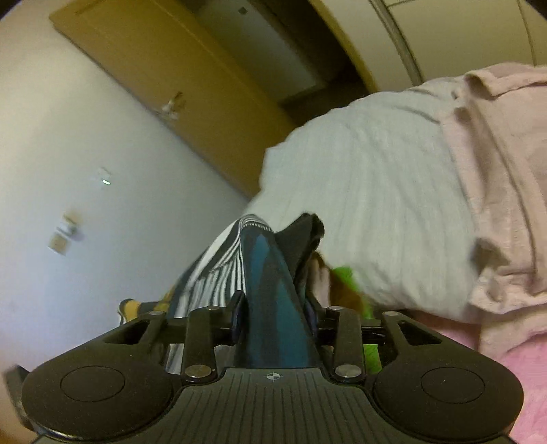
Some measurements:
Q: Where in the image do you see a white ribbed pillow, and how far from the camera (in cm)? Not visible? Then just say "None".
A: [369, 205], 43 centimeters
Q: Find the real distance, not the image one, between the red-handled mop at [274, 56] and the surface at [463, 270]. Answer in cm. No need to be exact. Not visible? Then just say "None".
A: None
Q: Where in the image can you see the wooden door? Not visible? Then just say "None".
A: [164, 85]
